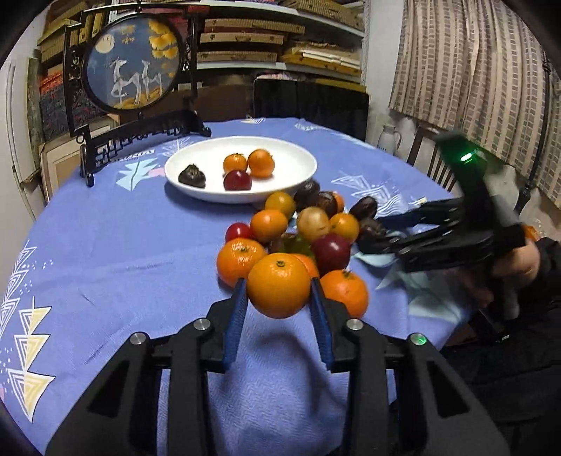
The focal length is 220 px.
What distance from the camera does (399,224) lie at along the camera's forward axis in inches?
9.30

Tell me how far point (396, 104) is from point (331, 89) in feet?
1.707

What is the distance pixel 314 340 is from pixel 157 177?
378 mm

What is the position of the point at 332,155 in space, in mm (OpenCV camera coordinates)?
(131, -180, 484)

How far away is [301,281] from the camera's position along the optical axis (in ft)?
0.352

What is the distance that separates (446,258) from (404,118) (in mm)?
1714

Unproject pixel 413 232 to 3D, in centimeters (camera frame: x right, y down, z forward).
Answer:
(18.5, 0.2, 25.2)

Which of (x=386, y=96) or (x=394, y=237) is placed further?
(x=386, y=96)

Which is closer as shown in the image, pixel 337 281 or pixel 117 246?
pixel 337 281

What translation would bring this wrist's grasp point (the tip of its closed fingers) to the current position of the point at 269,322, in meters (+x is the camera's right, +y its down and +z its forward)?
(-0.006, 0.038, 0.030)

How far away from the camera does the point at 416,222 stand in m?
0.219

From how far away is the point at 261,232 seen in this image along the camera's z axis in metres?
0.219

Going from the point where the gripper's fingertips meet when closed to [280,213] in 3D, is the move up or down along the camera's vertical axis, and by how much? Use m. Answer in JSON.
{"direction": "up", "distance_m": 0.054}

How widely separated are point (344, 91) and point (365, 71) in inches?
17.26

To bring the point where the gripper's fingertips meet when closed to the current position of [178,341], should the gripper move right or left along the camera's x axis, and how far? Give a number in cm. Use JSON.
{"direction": "left", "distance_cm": 3.5}

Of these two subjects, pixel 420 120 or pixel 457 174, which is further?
pixel 420 120

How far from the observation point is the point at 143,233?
9.15 inches

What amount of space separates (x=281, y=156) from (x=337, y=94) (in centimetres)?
137.1

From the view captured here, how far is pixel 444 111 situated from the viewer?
976 millimetres

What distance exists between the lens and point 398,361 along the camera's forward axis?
61 mm

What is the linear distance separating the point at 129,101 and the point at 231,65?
99.4cm

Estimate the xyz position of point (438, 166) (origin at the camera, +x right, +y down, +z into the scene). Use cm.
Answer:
(68.9, -27.7, 70.5)

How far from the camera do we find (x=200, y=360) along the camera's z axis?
0.060 metres

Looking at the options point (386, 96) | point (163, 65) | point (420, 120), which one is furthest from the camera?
point (386, 96)

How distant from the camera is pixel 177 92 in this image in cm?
101.0

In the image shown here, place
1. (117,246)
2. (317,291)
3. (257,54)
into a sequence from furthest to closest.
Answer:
(257,54)
(117,246)
(317,291)

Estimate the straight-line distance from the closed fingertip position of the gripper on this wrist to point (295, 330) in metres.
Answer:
0.051
